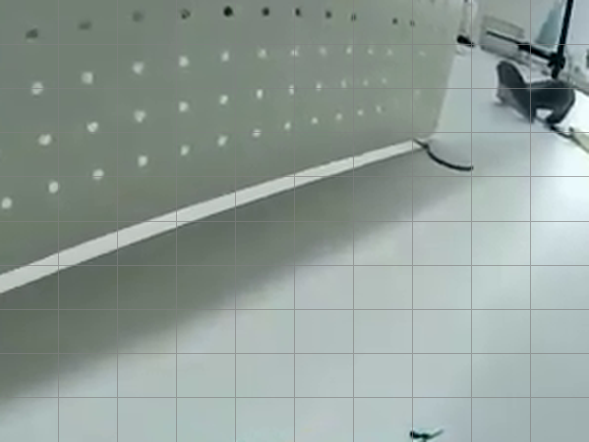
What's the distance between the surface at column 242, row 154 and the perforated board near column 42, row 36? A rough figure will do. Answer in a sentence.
I'd say 14 centimetres.
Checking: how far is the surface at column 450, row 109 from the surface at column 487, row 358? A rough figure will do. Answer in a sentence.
It's about 47 centimetres.
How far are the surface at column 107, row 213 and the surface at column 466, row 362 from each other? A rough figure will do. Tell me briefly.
approx 20 centimetres
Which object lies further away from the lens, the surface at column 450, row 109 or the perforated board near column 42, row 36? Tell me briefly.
Probably the surface at column 450, row 109.
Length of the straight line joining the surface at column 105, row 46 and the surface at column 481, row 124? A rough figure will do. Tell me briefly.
Best guess: 52 centimetres.
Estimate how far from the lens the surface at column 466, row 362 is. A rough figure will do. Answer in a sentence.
It's roughly 19 centimetres from the lens.
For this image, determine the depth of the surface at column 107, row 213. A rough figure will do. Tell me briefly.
Estimated at 21 centimetres.
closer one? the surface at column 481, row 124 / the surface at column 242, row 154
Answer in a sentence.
The surface at column 242, row 154 is in front.
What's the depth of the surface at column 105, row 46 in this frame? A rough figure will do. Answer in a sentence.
The camera is 17 centimetres from the surface at column 105, row 46.
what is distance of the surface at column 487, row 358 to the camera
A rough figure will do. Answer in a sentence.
I'd estimate 19 centimetres.
